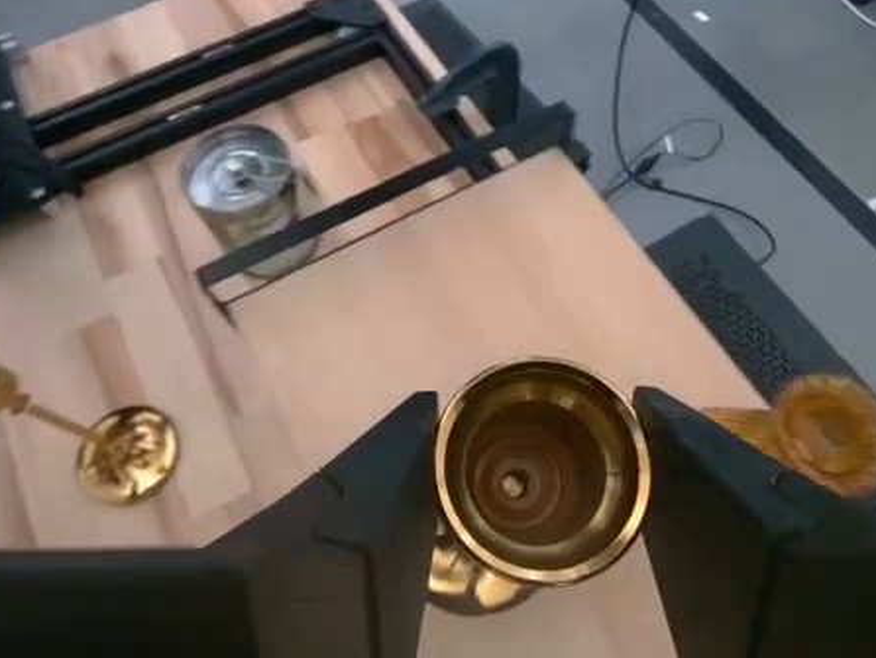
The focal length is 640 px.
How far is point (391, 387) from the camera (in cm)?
29.8
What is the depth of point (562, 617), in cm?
25.6
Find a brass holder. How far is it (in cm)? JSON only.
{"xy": [128, 450], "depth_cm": 42.0}
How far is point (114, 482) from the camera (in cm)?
41.5
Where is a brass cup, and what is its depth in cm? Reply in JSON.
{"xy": [543, 452], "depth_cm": 10.1}
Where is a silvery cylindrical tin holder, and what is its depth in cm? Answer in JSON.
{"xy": [250, 187], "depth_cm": 42.3}
